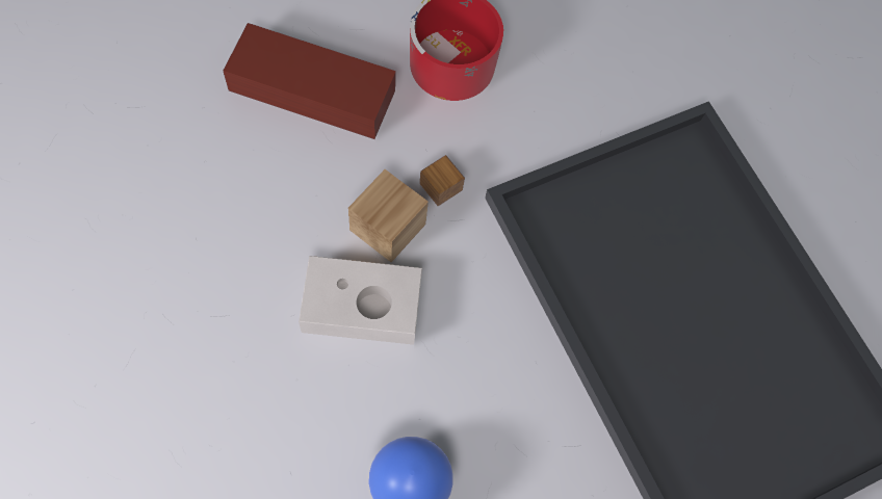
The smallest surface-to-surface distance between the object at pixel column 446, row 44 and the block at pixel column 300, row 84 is 16 millimetres.
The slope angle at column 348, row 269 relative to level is 0 deg.
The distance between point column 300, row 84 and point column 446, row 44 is 120 millimetres.
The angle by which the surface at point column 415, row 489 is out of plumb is 68 deg.
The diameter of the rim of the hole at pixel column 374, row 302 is 23 millimetres.
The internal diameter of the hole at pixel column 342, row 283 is 8 millimetres.
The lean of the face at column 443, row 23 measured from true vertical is 2 deg.
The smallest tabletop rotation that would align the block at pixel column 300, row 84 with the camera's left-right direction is 19 deg.
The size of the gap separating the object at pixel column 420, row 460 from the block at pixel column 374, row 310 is 65 millimetres.
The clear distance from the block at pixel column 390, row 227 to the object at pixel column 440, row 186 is 16 millimetres.
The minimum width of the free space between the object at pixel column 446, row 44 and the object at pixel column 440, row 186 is 55 millimetres.
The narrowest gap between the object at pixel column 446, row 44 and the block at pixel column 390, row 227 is 86 millimetres.
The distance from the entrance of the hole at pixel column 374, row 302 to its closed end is 17 millimetres.
